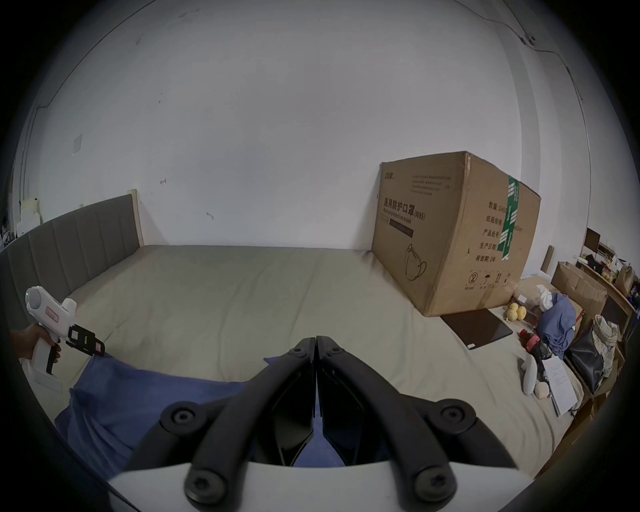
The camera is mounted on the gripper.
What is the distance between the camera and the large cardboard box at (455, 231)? Approximately 16.4 in.
